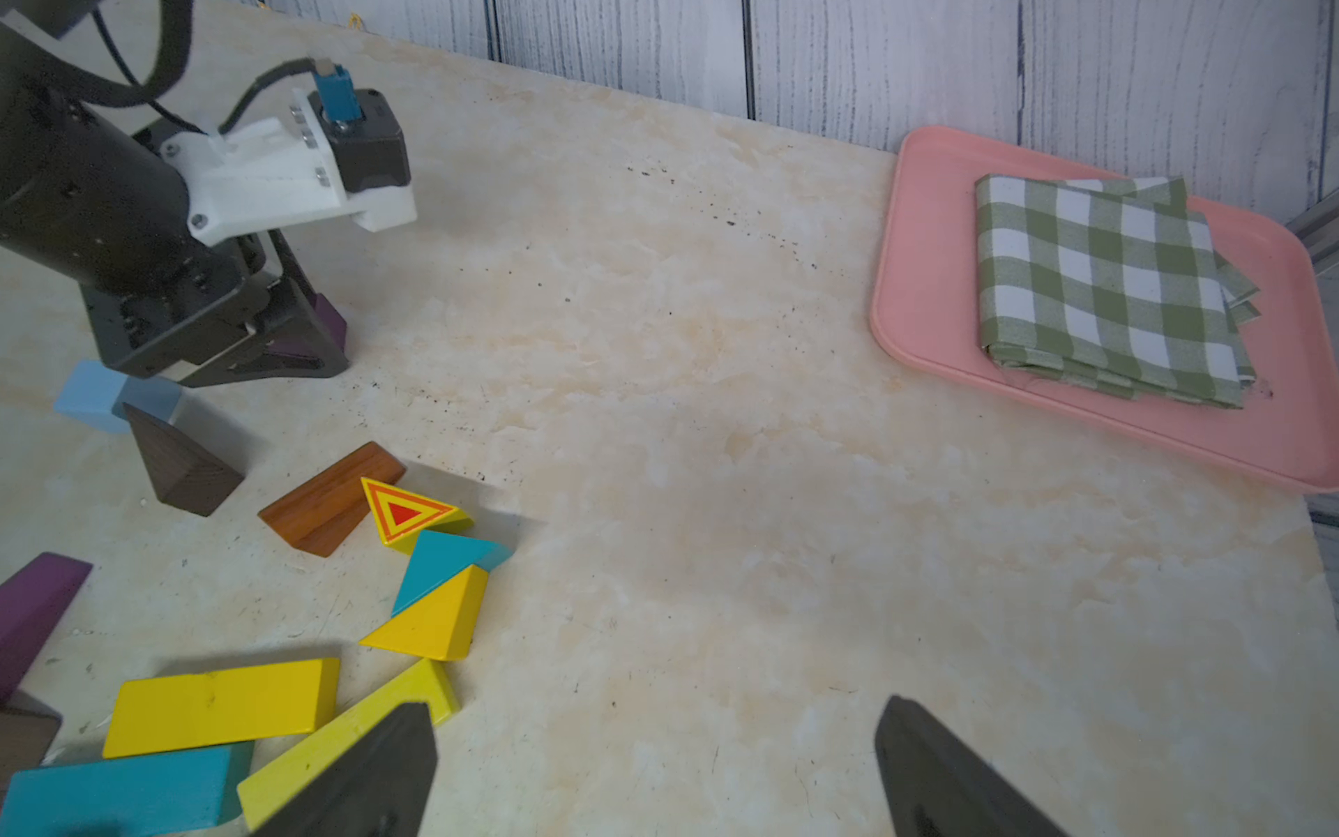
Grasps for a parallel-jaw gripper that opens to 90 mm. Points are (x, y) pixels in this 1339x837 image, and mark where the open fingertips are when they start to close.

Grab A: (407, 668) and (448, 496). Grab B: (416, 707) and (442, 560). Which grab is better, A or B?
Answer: A

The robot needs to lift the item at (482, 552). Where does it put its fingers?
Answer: [[381, 674], [460, 492]]

